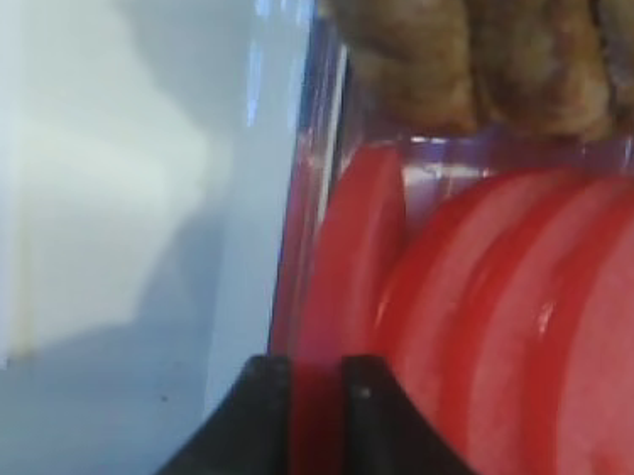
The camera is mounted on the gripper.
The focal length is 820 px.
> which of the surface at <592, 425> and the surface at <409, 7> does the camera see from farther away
The surface at <592, 425>.
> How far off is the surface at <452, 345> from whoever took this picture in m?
Approx. 0.143 meters.
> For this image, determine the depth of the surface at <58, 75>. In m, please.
Approx. 0.162 meters.
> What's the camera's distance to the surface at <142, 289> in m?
Approx. 0.175 meters.
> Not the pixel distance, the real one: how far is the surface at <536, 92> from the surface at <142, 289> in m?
Approx. 0.093 meters.
